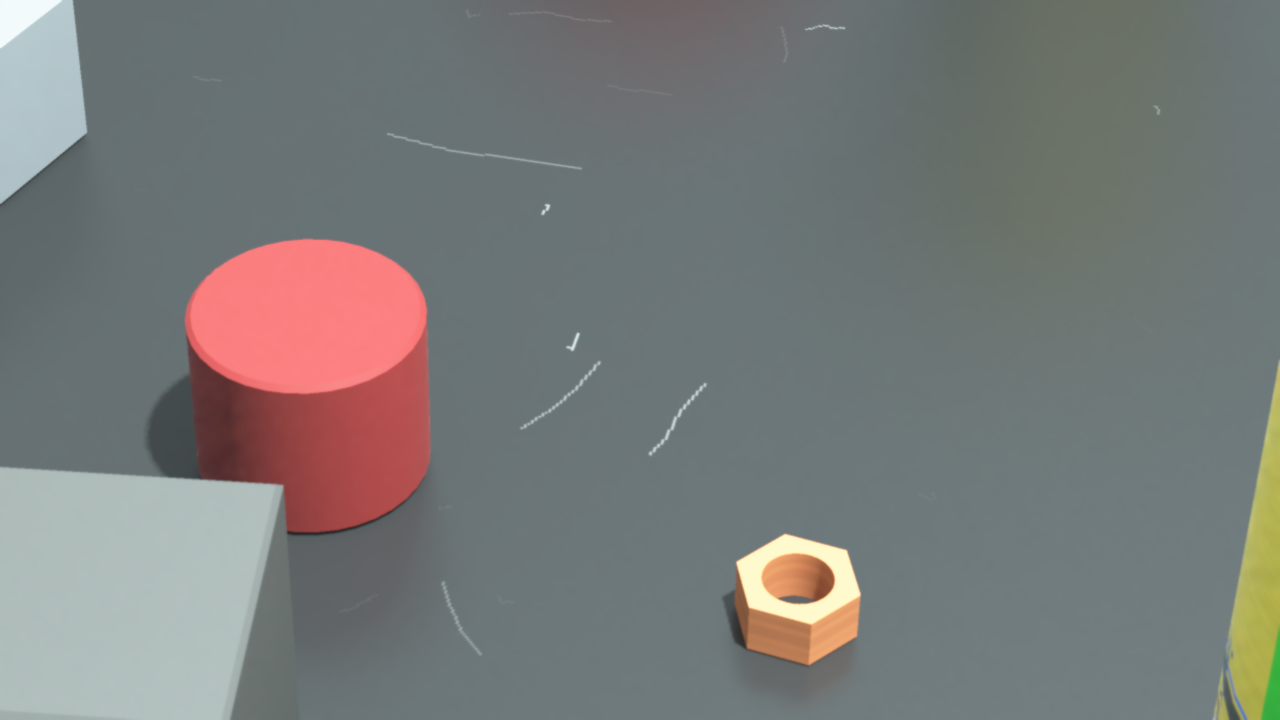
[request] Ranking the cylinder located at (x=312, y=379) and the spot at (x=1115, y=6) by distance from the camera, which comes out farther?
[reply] spot at (x=1115, y=6)
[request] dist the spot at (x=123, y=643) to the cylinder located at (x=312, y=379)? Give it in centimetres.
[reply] 9.0
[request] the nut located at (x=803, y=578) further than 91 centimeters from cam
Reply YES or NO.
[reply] NO
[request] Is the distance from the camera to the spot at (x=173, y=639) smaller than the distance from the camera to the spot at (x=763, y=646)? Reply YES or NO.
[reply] YES
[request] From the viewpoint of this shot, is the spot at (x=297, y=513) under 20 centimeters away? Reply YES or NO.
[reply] NO
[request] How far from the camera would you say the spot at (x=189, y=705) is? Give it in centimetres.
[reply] 38.7
